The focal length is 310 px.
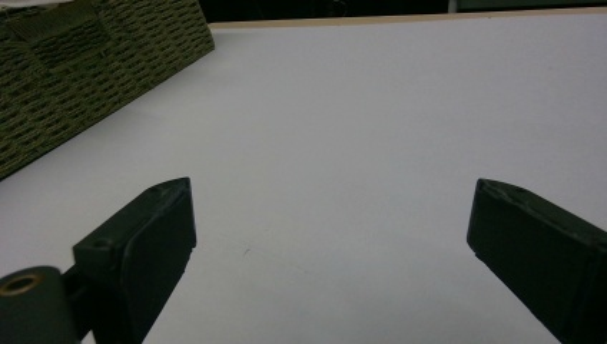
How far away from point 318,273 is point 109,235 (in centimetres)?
12.8

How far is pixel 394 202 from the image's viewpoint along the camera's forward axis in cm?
19.6

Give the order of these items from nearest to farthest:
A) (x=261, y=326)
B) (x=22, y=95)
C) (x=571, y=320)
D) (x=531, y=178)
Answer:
1. (x=571, y=320)
2. (x=261, y=326)
3. (x=531, y=178)
4. (x=22, y=95)

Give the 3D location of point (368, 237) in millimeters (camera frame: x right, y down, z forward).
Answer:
(38, 38, 182)

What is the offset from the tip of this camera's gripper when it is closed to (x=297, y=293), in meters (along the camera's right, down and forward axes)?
(-0.012, 0.058, 0.054)

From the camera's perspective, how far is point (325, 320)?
15.2 cm

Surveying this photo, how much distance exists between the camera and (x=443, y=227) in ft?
0.58

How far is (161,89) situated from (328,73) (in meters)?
0.24

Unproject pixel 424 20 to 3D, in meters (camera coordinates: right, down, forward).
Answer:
(0.176, -0.218, 0.448)

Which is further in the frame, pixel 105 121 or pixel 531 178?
pixel 105 121

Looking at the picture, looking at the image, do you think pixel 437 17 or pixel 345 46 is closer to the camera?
pixel 345 46

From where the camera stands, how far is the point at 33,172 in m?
0.33

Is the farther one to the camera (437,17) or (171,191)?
(437,17)

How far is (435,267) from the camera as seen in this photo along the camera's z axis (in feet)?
0.52

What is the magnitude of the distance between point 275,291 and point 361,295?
0.05 meters

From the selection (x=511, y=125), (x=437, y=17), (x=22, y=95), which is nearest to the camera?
(x=511, y=125)

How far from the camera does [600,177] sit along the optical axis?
0.18 m

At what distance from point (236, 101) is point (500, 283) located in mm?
293

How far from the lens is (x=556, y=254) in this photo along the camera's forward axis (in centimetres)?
6.6

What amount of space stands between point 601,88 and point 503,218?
246 mm

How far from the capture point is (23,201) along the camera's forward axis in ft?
0.95

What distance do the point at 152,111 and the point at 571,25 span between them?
0.47 meters

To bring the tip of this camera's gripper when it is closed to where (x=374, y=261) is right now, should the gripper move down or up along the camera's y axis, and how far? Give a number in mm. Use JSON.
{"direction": "down", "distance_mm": 43}

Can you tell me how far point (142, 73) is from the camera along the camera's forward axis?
421 millimetres

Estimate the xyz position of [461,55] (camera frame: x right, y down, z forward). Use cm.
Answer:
(16.3, -11.9, 31.7)

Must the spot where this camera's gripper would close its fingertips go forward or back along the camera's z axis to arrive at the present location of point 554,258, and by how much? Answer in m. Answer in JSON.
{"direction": "back", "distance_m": 0.047}

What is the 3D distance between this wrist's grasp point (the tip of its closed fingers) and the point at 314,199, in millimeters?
101
